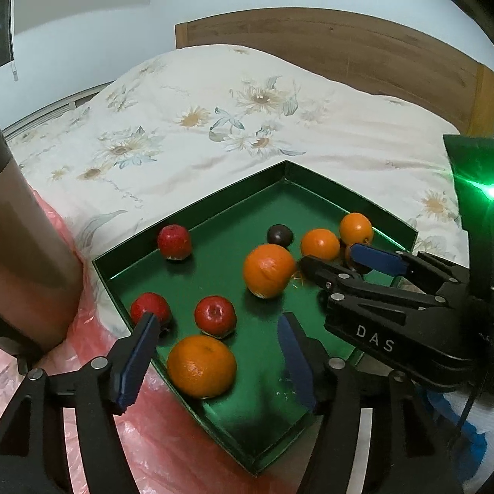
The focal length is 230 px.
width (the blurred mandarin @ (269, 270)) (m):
0.038
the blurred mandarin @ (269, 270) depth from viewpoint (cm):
16.8
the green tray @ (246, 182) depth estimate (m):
0.288
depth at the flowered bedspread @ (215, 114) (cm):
48.4
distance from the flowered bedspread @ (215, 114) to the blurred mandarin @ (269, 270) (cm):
47.3
